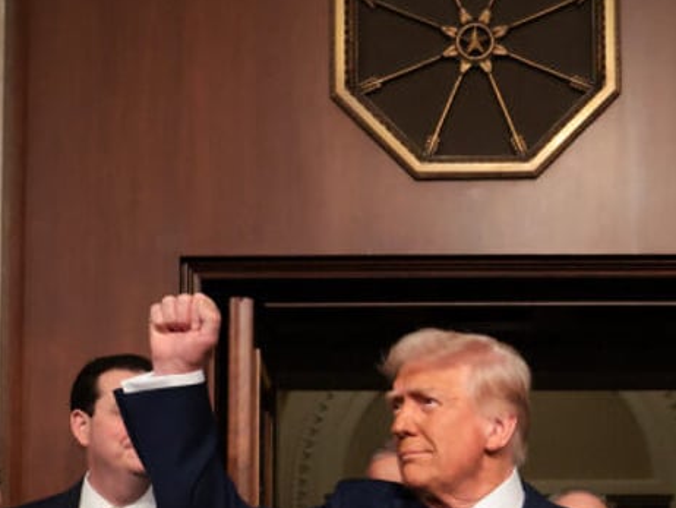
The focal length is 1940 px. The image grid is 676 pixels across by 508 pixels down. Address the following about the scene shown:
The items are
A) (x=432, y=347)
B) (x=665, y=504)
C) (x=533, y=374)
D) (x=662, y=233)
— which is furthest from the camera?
(x=665, y=504)

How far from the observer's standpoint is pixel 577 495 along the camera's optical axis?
255 inches

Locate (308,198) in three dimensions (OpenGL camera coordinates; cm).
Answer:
(-10, 19, -651)

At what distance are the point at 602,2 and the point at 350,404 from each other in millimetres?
6064

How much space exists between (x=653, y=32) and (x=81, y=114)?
1.95 m

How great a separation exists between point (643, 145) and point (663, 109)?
0.14 m

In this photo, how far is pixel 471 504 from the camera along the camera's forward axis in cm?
431

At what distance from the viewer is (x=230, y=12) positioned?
6.58 meters

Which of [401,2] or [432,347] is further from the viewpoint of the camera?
[401,2]

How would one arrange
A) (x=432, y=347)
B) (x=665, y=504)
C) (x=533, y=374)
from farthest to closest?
1. (x=665, y=504)
2. (x=533, y=374)
3. (x=432, y=347)

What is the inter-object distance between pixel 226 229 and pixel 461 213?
79 centimetres

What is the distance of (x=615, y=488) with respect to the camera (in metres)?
12.6

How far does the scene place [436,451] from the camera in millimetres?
4311

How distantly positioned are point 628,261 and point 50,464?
2028 mm

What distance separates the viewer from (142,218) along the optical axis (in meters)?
6.54

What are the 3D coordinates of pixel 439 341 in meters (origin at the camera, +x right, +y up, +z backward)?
(0.24, -0.21, -4.53)

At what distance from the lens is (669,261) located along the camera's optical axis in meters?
6.45

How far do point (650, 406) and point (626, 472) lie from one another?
19.0 inches

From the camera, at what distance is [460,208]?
255 inches

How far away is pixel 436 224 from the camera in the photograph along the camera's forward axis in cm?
648

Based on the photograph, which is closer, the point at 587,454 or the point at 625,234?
the point at 625,234

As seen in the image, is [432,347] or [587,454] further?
[587,454]

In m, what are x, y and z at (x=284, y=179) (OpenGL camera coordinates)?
(-0.18, 0.25, -6.52)
